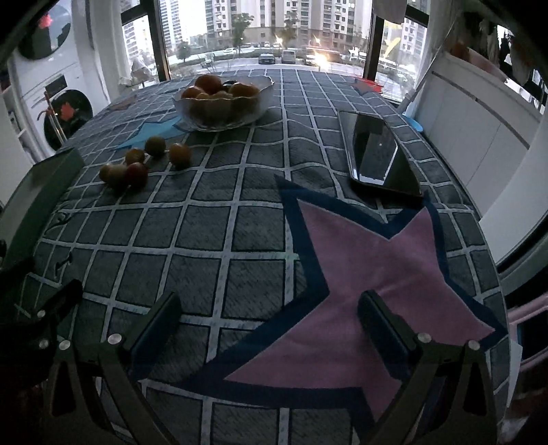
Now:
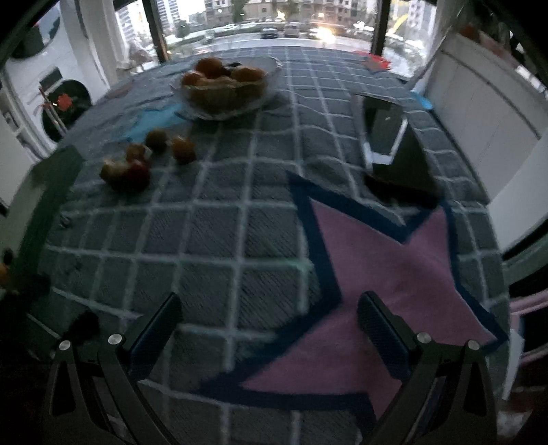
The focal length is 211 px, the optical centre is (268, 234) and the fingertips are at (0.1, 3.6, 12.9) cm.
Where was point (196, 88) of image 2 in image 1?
[196, 100]
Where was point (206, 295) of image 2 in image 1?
[193, 285]
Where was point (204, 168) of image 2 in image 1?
[198, 173]
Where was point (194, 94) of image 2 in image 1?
[194, 105]
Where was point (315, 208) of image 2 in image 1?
[302, 207]
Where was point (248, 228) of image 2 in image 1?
[237, 224]
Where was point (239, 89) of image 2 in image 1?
[235, 102]
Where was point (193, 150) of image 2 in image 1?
[189, 157]
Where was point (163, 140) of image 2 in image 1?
[161, 148]
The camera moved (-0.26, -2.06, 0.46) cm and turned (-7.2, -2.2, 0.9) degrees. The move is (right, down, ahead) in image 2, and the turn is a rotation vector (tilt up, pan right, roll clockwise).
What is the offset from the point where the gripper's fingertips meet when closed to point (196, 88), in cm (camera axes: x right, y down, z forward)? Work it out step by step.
Same point in image 1: (196, 100)
Lens distortion: too large to triangulate
Depth: about 15.6 cm
Right of the camera: about -6.8 cm
Down from the camera: about -13.8 cm
Offset = (right, down, depth) - fingertips = (-6.8, -13.8, 15.6) - (0.1, 3.6, 12.9) = (-6.9, -17.4, 2.7) cm
Between the fingers? no
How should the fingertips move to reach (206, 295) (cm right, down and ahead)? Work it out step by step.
Same point in image 1: (193, 285)
Lens distortion: small
With the camera's turn undone = (193, 285) rotated by (7.2, 2.2, -0.9) degrees = (204, 258)
Parallax in y = 258 - 295 = -37 px
Pixels from centre = 258 - 234 = 24 px
Depth = (focal length * move down - pixels from centre * move ahead) / parallax = (211 * (-2.06) - 24 * 0.46) / (-37) = (-434.66 - 11.04) / (-37) = -445.7 / (-37) = 12.0 cm
Right of the camera: about -3.8 cm
Down from the camera: about 3.7 cm
Offset = (right, down, depth) - fingertips = (-3.8, 3.7, 12.0) - (0.1, 3.6, 12.9) = (-3.9, 0.1, -0.9) cm
Between the fingers? maybe
